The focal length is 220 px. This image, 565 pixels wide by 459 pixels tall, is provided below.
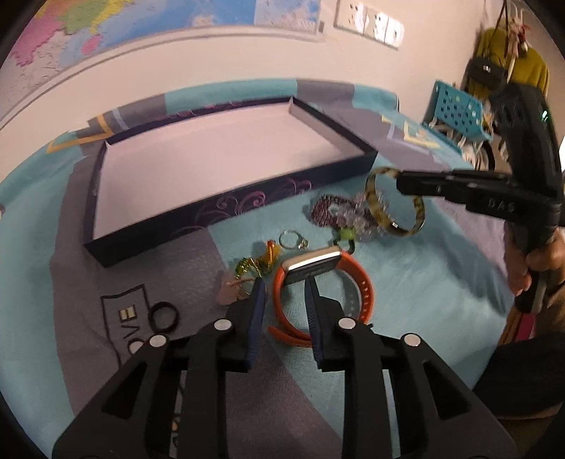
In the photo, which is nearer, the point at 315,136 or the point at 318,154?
the point at 318,154

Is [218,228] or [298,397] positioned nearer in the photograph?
[298,397]

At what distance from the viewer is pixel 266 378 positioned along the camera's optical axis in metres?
0.101

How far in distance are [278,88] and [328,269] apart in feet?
1.201

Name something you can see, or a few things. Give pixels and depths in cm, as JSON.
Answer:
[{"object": "smartwatch", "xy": [311, 268], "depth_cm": 13.4}]

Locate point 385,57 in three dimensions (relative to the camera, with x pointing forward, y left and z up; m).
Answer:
(0.410, -0.280, 0.470)

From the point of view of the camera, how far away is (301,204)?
0.191 m

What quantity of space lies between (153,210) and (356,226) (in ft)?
0.582

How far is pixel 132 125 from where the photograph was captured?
10.25 inches

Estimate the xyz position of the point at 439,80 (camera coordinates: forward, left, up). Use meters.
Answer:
(0.551, -0.631, 0.598)

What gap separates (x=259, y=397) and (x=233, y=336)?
0.189 feet

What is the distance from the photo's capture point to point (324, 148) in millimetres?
262

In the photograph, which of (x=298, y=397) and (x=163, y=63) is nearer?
(x=298, y=397)

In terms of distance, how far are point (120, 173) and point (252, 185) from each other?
0.567ft

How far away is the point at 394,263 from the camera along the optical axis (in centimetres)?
16.1

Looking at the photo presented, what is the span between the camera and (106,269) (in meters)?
0.125

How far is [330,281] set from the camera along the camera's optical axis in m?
0.146

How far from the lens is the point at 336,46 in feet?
1.131
